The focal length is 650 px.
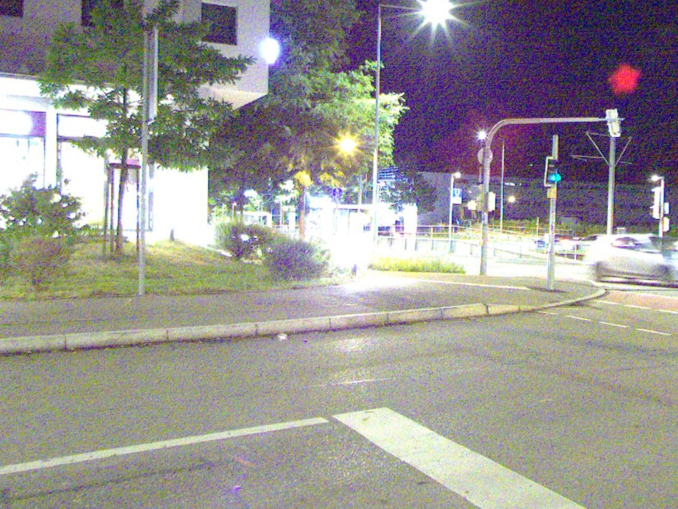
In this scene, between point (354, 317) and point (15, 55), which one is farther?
point (15, 55)

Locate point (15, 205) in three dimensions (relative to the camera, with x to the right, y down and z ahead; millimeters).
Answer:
(-5503, -801, 11065)

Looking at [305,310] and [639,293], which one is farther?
[639,293]

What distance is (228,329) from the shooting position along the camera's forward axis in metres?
7.85

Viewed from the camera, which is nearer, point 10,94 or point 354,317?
point 354,317

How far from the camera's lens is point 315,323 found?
28.2 ft

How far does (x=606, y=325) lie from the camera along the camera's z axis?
933 centimetres

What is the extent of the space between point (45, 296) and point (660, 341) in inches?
313

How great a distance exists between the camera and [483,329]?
28.7ft

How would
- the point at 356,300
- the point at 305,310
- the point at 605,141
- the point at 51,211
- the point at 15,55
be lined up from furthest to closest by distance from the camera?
the point at 605,141
the point at 15,55
the point at 51,211
the point at 356,300
the point at 305,310

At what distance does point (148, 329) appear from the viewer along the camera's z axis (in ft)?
24.1

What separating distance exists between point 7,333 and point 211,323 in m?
2.17

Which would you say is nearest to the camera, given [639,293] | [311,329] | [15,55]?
[311,329]

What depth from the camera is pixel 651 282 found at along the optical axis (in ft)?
56.1

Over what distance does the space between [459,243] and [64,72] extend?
103ft

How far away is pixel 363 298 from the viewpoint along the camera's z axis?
9.97 m

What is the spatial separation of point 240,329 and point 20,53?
49.6ft

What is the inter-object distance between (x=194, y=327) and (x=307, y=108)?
24186 millimetres

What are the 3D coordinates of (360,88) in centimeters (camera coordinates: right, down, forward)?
(107, -799, 3230)

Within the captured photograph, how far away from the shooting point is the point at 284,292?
398 inches

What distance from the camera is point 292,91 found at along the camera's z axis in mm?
30071

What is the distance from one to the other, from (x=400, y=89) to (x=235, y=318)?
26.3 metres

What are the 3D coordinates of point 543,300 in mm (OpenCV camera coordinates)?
(3860, 820, 12338)
